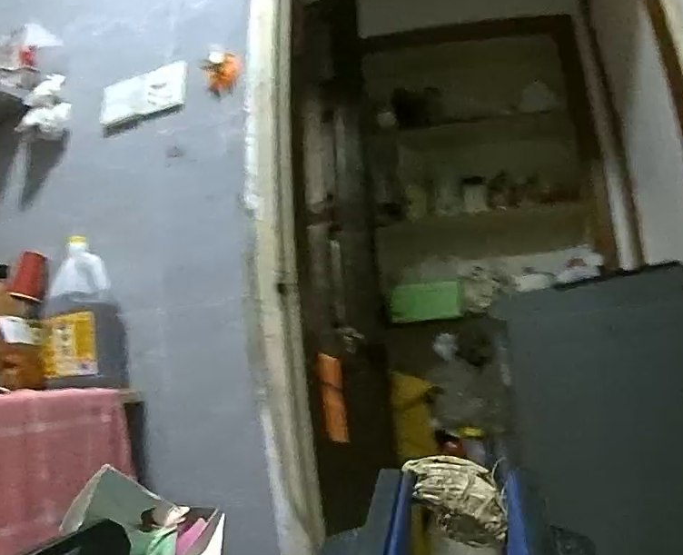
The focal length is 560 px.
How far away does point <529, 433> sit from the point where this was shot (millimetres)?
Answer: 1011 millimetres
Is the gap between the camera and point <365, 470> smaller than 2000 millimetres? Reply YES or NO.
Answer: YES
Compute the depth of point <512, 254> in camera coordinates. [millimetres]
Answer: 1978 millimetres
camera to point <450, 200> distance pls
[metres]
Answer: 2.065 metres
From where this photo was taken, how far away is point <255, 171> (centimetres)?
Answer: 84.9 centimetres
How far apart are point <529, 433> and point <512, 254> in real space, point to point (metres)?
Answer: 1.076 metres
